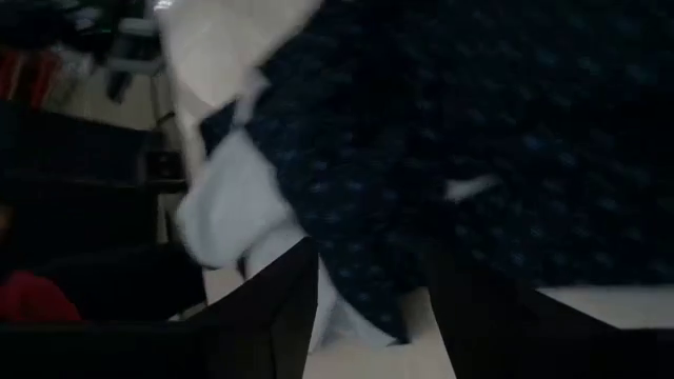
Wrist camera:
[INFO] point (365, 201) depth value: 0.181m
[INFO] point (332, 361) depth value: 0.249m
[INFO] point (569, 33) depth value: 0.155m
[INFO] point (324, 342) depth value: 0.253m
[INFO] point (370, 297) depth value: 0.183m
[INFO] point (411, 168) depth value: 0.185m
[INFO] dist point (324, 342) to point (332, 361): 0.014m
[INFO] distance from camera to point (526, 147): 0.162m
